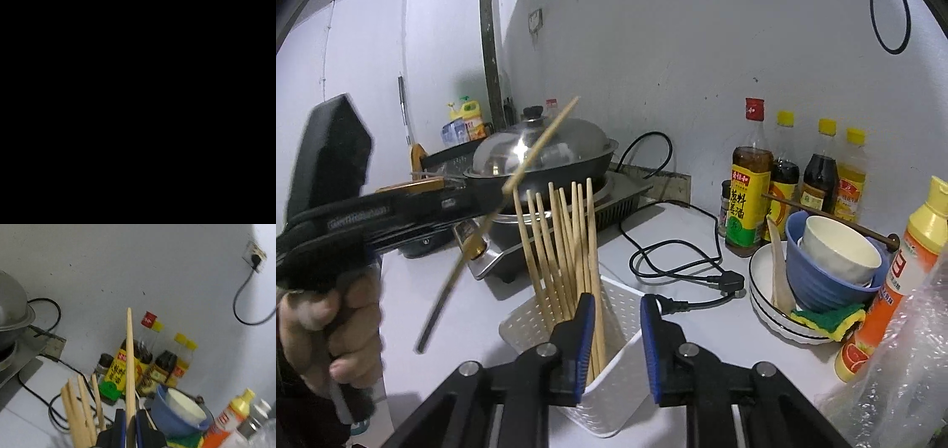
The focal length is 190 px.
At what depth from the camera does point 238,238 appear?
1.692 feet

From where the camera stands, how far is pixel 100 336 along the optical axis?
1.826 ft

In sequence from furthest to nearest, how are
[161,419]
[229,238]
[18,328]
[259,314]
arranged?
1. [259,314]
2. [229,238]
3. [161,419]
4. [18,328]

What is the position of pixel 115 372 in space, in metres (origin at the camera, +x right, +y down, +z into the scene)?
(-0.055, 0.089, 0.454)

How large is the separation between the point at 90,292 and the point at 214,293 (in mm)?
381

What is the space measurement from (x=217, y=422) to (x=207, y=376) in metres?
0.275

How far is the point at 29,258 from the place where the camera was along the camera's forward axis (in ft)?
1.533

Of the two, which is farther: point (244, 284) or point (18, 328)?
point (244, 284)

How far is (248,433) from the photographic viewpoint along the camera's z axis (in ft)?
1.144

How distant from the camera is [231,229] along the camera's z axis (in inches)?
19.92

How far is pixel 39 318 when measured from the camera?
51.7cm

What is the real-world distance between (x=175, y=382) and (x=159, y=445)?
1.631ft

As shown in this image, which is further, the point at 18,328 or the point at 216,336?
the point at 216,336

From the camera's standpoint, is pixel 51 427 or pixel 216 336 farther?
pixel 216 336

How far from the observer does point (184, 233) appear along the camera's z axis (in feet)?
1.645

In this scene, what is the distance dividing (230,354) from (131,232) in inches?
20.42

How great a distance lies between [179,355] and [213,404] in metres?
0.291

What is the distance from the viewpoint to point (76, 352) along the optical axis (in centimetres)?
56.0

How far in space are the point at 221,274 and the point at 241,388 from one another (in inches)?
17.66

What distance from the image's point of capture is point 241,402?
343 millimetres

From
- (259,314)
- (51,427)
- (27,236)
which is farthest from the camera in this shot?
(259,314)

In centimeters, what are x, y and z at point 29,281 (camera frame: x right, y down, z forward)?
(-32.1, -18.0, 48.5)

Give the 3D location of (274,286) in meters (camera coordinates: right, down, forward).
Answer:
(0.527, -0.220, 0.567)
